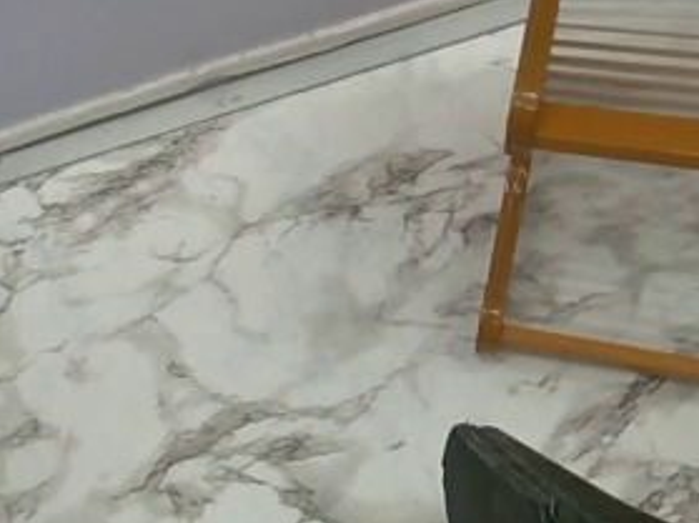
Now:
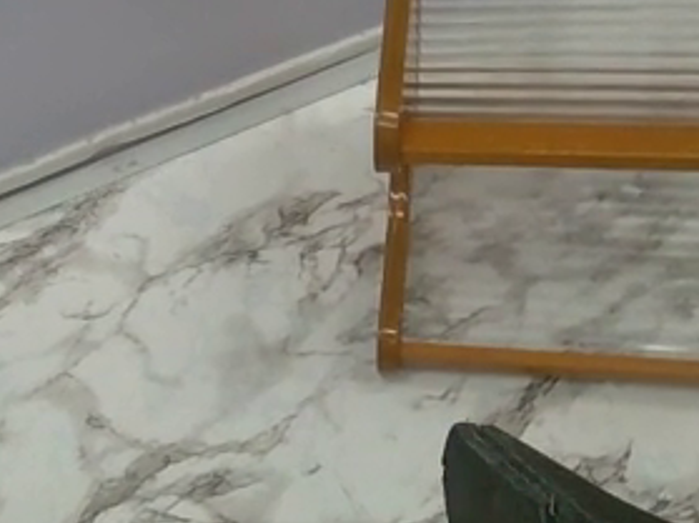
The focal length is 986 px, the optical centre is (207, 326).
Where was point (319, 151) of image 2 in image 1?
[436, 105]
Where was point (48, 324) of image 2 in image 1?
[137, 262]
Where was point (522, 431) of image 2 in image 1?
[619, 431]
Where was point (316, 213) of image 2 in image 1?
[426, 173]
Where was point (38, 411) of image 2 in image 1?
[120, 353]
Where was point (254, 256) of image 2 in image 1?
[356, 213]
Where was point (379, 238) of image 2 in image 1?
[491, 208]
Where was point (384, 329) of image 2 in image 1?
[488, 308]
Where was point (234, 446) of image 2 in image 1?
[316, 411]
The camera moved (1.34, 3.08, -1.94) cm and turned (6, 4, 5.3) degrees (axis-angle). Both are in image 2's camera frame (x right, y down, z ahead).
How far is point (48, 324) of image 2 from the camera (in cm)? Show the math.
Match in image 1: (137, 262)
Lens distortion: small
Without the rotation = (137, 262) rotated by (-6, -4, -5.3) degrees = (67, 375)
Disparity in y = 375 - 324 = 51 px
Pixels from centre = 375 - 326 = 49 px
Depth = (focal length · move down - pixels from centre · move ahead) / disparity = (986 · 3.08 - 49 · (-1.94)) / 51 = (3036.88 - (-95.06)) / 51 = 3131.94 / 51 = 61.4 cm
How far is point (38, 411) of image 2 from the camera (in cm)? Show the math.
Match in image 1: (120, 353)
Lens distortion: small
Without the rotation = (120, 353) rotated by (-6, -4, -5.3) degrees = (57, 469)
Disparity in y = 469 - 411 = 58 px
Pixels from centre = 469 - 326 = 143 px
Depth = (focal length · move down - pixels from centre · move ahead) / disparity = (986 · 3.08 - 143 · (-1.94)) / 58 = (3036.88 - (-277.42)) / 58 = 3314.3 / 58 = 57.1 cm
